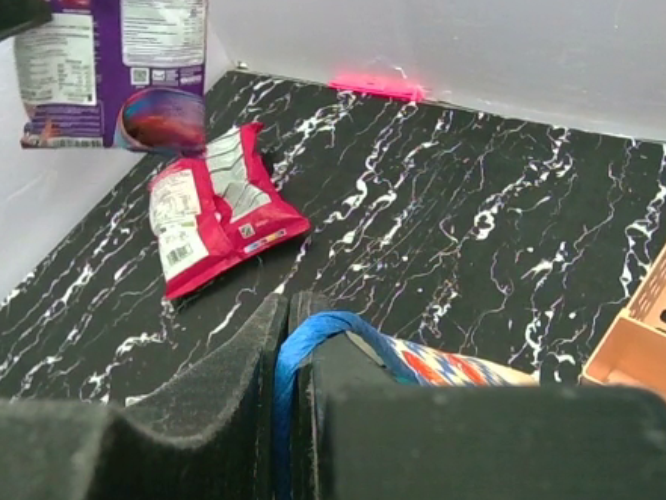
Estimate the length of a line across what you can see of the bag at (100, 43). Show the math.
Real size: about 11.7 cm
Opposite edges: (16, 49), (204, 37)
Apparent size = sqrt((204 - 16)^2 + (49 - 37)^2) = 188 px
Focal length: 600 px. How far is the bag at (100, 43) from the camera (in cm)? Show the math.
Distance from the camera = focal length * real size / apparent size = 600 * 11.7 / 188 = 37.3 cm
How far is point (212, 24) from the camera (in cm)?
103.1
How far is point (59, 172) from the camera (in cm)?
87.9
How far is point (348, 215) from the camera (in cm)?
74.4
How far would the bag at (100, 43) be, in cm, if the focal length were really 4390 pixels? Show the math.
Distance from the camera = focal length * real size / apparent size = 4390 * 11.7 / 188 = 273.2 cm
